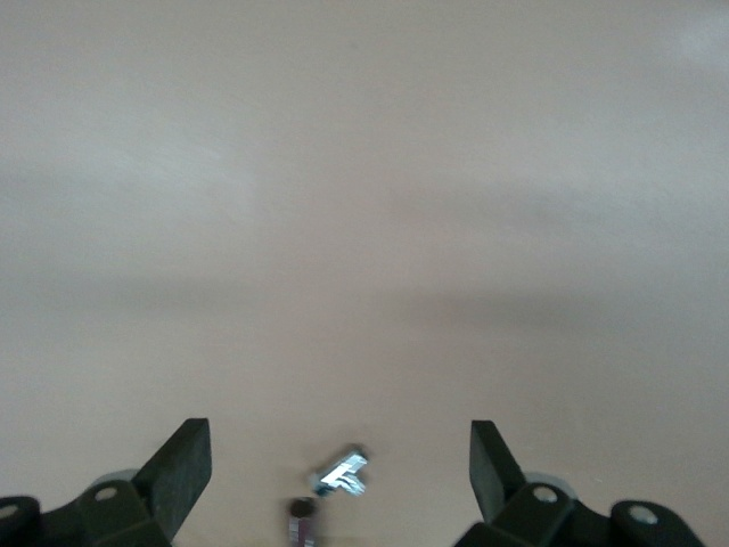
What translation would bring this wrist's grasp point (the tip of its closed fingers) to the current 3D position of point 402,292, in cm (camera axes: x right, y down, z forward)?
(4.2, -4.9, 24.6)

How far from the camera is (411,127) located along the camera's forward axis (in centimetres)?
38.0

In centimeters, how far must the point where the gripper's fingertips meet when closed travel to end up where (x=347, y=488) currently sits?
30.7

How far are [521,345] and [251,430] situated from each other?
276 millimetres

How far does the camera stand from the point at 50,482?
0.438 metres

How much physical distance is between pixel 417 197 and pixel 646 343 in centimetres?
26.8

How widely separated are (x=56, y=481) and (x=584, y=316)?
54.6 cm

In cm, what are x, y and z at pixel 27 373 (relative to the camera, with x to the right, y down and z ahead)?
(-32.2, 9.0, 41.5)

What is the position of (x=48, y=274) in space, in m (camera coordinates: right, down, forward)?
(-0.289, -0.004, 0.396)

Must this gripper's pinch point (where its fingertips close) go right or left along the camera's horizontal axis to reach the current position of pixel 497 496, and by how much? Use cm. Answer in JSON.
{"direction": "right", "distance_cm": 4.5}

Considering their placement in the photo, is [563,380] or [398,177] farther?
[563,380]

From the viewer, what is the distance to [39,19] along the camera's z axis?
35.5cm

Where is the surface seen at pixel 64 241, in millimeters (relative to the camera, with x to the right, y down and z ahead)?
(-271, -33, 390)

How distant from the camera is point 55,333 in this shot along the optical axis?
407 mm

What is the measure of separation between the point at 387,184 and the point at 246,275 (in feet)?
0.497

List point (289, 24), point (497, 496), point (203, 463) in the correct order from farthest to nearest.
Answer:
point (289, 24), point (203, 463), point (497, 496)

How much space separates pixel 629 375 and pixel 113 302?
1.640ft

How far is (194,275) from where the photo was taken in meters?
0.401

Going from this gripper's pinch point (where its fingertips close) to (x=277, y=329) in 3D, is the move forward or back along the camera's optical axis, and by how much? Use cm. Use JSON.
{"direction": "forward", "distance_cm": 24.9}

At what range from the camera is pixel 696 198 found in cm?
40.1

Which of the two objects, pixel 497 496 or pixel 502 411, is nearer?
pixel 497 496

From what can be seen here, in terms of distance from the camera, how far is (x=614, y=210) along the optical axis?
0.400 m

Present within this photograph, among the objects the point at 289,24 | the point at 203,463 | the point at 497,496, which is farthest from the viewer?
the point at 289,24

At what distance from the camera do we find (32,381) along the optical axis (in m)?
0.416

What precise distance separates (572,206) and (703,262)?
5.56 inches

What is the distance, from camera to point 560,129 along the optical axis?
15.12 inches

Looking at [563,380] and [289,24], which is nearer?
[289,24]
